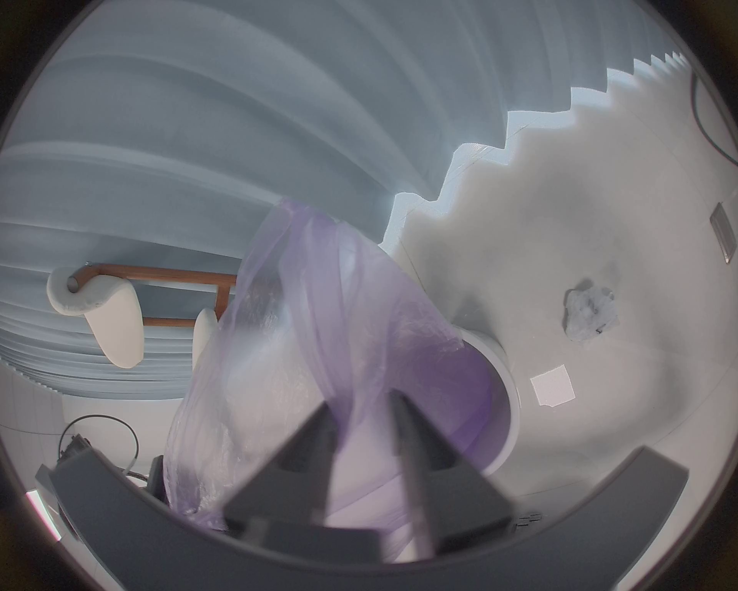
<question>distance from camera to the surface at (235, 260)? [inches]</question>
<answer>18.2 inches</answer>
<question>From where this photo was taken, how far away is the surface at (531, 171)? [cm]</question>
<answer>34.4 centimeters</answer>
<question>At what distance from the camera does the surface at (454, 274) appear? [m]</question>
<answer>0.464 meters</answer>
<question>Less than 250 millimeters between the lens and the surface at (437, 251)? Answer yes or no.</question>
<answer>no</answer>
